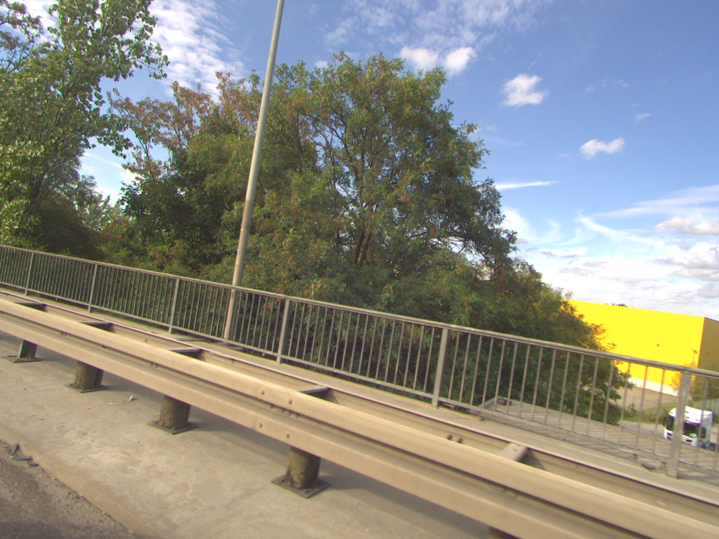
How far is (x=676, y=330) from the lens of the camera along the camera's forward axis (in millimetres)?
74807

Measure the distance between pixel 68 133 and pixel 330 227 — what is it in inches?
340

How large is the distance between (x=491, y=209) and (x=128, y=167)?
13.4 m

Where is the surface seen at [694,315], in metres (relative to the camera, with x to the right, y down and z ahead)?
(56.89, 7.58, 72.91)

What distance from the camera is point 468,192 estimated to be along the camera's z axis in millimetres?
12836

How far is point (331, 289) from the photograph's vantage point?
23.9ft

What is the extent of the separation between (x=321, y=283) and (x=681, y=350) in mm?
87982

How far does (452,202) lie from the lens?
1154 cm

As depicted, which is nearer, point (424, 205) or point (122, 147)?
point (424, 205)

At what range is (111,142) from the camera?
12.5 metres

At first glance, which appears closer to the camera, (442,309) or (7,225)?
(442,309)

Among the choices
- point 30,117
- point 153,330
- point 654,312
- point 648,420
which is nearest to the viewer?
point 153,330

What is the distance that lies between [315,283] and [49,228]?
1659 cm

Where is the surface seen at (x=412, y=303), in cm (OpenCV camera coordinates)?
(112, 70, 926)

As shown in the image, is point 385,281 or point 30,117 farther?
point 30,117

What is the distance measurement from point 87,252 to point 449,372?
1978 cm

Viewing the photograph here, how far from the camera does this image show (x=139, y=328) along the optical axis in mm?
8143

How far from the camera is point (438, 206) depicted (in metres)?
11.4

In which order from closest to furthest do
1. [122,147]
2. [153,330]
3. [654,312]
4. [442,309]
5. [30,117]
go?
[153,330]
[442,309]
[30,117]
[122,147]
[654,312]

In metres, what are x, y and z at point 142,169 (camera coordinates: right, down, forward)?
(-8.30, -3.71, 17.50)

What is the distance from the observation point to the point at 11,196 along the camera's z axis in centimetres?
1268

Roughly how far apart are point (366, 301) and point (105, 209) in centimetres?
5695

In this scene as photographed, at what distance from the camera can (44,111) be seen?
41.0 ft
